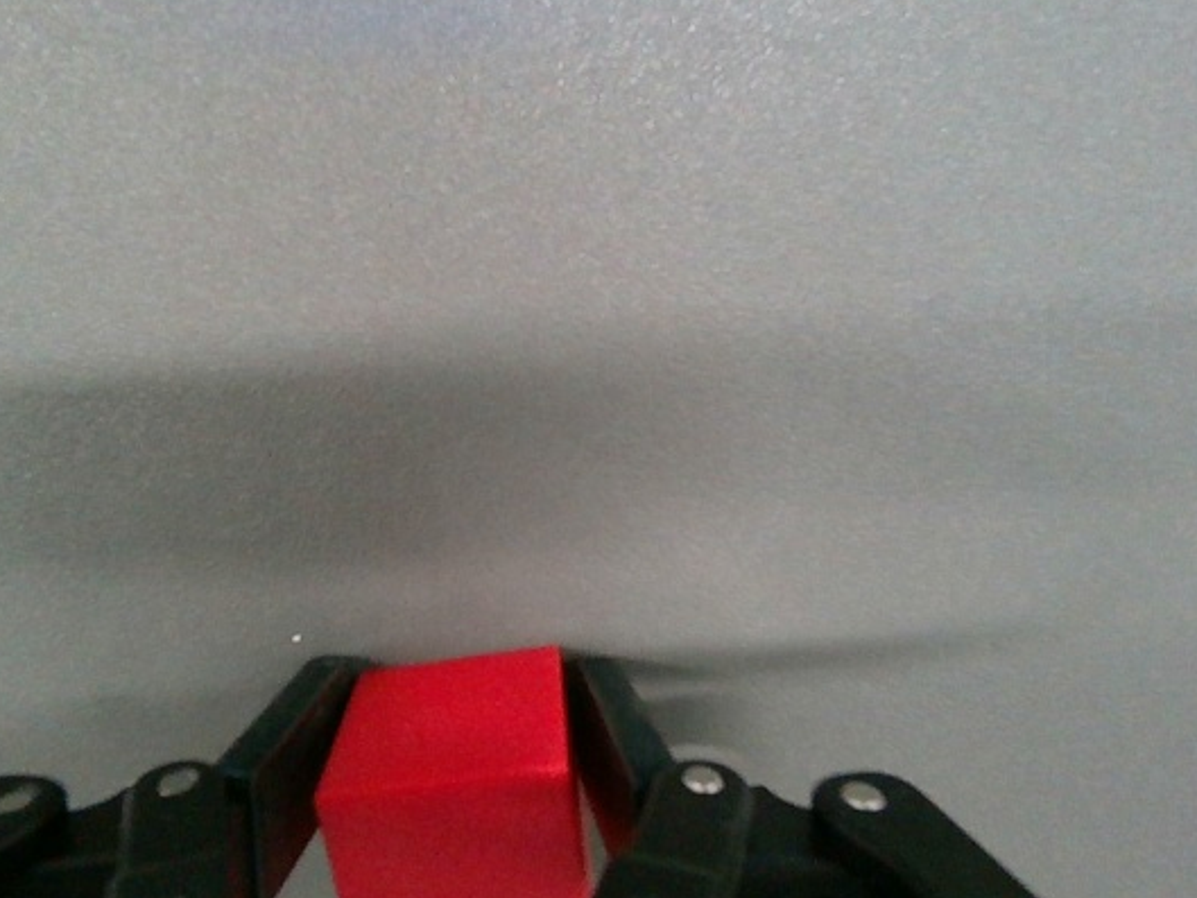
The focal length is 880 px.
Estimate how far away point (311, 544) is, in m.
0.144
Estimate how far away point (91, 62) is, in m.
0.129
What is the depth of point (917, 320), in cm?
13.7
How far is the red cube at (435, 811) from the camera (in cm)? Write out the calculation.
Physical span: about 3.6 cm
Endpoints: (322, 826), (575, 793)
Apparent span = sqrt((575 - 322)^2 + (826 - 793)^2) = 255 px
Distance from the camera = focal length * physical span / apparent span = 880 * 3.6 / 255 = 12.4 cm
